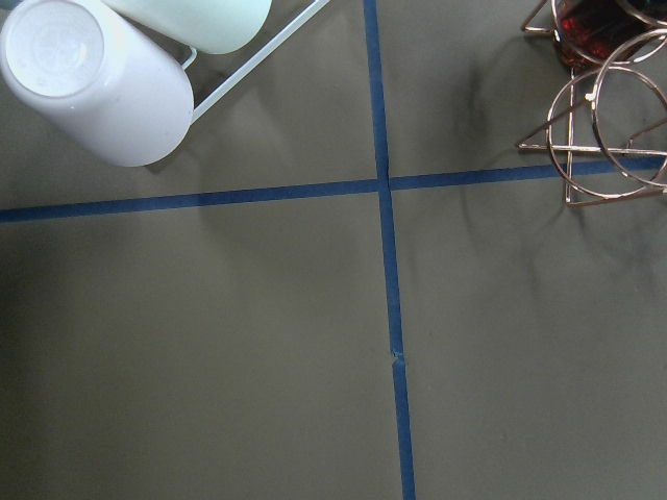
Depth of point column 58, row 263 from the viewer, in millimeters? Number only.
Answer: 379
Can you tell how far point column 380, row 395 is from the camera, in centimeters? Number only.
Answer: 37.9
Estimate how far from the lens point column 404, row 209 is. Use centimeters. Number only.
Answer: 37.7
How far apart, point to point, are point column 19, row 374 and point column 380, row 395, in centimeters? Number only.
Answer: 28.6
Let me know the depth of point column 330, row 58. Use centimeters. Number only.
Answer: 37.5
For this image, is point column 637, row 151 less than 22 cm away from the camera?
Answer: no
